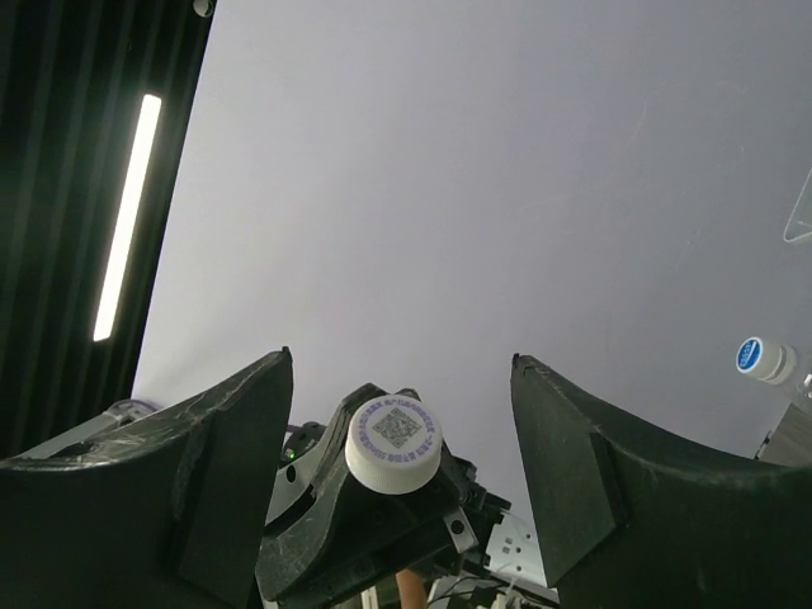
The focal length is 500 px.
In the wrist camera image, does the white cap at pixel (393,449) need to be moved right or left to be at the bottle at pixel (777,364)?
=> Right
From the camera's point of view, does the bottle at pixel (777,364) need to move closer or farther to get to the white cap at pixel (393,449)?
=> Closer
Would the white cap at pixel (393,449) be narrow enough to fit between fingers spread 7 cm apart? Return a boolean.
=> True
